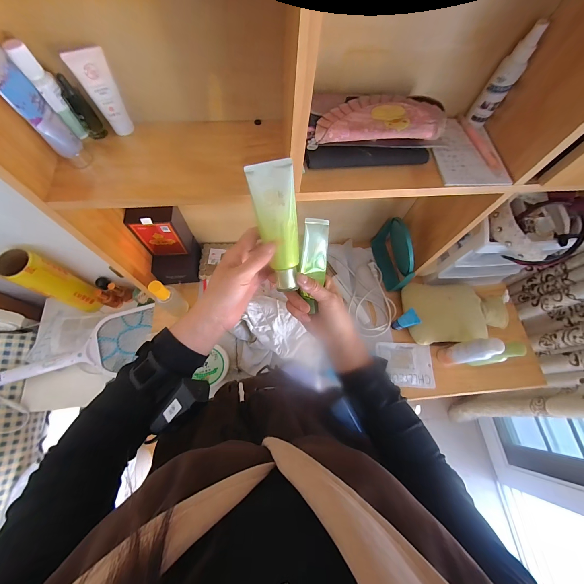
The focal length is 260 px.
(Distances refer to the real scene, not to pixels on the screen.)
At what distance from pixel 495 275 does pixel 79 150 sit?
926 mm

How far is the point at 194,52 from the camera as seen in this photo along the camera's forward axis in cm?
32.2

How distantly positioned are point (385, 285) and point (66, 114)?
0.73 m

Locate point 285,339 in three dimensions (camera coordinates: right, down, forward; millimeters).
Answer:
(-16, 109, 603)

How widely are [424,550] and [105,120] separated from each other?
0.58 m

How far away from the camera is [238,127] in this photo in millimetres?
410

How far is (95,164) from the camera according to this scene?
0.37 metres

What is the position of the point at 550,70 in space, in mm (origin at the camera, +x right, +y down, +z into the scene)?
(331, -285, 335)

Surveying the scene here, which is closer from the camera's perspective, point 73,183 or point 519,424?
point 73,183

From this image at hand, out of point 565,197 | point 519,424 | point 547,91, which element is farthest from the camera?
point 519,424

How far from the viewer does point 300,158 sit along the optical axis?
1.019 ft

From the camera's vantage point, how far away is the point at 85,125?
36.4 centimetres

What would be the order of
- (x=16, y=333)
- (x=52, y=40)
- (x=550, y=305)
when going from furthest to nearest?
1. (x=16, y=333)
2. (x=550, y=305)
3. (x=52, y=40)

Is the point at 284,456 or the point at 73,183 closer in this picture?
the point at 284,456

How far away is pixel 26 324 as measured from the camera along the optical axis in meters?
0.86

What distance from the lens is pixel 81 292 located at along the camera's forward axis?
32.57 inches

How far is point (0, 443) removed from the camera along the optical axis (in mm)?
756

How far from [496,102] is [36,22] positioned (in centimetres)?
61.3

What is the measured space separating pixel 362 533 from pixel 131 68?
53.1 cm

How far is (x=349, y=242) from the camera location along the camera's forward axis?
0.78 metres

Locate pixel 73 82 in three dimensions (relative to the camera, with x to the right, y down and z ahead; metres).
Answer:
(-0.276, -0.265, 0.319)

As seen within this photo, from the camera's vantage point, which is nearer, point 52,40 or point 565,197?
point 52,40

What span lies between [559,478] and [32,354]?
6.312 ft
